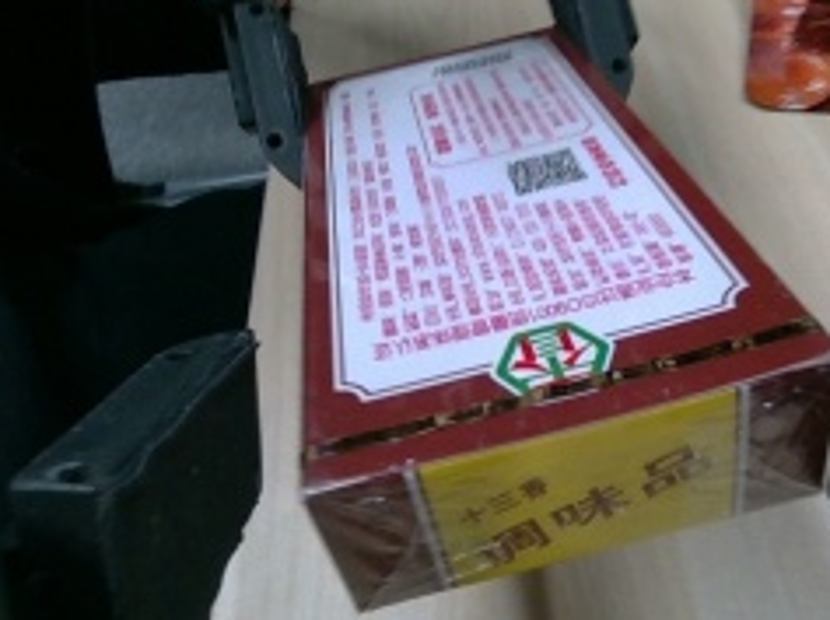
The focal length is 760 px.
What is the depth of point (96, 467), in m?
0.065
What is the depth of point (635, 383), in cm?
9.0
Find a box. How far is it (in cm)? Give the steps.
Pixel: (572, 362)
Opposite edges: (306, 356), (752, 248)
Size in the image = sqrt((752 - 306)**2 + (356 - 248)**2) = 459 px
True size ~ 6.0 cm
Distance = focal length * true size / size in the image = 760 * 6.0 / 459 = 9.9 cm
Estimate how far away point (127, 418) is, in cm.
7.4
